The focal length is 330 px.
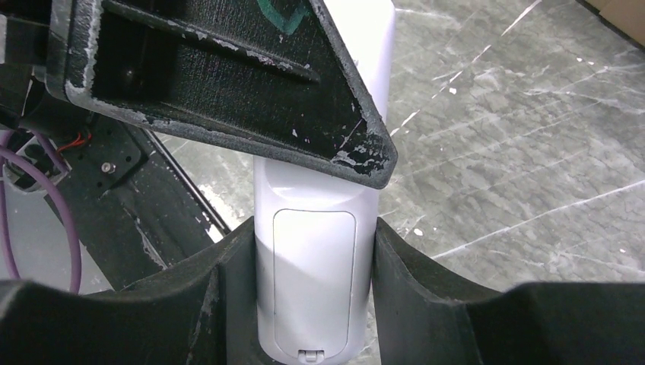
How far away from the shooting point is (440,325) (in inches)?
1.98

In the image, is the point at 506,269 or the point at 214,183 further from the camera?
the point at 214,183

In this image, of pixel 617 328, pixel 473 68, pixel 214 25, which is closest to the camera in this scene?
pixel 617 328

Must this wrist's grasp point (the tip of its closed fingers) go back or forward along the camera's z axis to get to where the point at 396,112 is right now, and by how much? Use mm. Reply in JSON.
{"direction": "forward", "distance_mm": 177}

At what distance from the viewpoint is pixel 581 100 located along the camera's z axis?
0.31m

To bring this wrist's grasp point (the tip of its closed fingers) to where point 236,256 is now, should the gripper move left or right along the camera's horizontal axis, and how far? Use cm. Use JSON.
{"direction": "left", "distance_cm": 2.1}

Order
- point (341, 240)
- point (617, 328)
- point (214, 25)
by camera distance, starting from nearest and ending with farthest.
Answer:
point (617, 328) < point (214, 25) < point (341, 240)

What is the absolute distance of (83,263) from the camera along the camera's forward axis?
1.098 feet

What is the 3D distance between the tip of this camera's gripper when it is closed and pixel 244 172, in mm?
204

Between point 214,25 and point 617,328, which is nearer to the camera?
point 617,328

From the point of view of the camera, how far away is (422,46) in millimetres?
334

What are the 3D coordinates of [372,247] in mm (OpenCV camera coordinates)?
(16, 24, 118)

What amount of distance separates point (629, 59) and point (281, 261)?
383mm

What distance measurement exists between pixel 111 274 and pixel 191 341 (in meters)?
0.33

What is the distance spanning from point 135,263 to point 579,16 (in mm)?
502

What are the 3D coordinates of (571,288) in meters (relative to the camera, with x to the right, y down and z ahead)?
(0.025, 0.011, 0.033)

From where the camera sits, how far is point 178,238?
32.9 centimetres

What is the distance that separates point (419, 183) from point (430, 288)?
252mm

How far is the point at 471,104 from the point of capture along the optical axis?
0.32 m

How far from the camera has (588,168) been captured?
0.968 ft

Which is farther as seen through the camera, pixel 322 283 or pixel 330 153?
pixel 322 283

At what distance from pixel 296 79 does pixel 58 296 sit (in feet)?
0.22

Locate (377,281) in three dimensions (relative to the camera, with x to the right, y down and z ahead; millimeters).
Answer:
(16, 34, 110)

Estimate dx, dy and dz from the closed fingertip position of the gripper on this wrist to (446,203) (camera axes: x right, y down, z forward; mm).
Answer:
(115, 2, 156)

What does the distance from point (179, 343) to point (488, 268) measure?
0.29 m

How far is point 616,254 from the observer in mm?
280

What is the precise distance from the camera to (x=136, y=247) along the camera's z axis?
330 millimetres
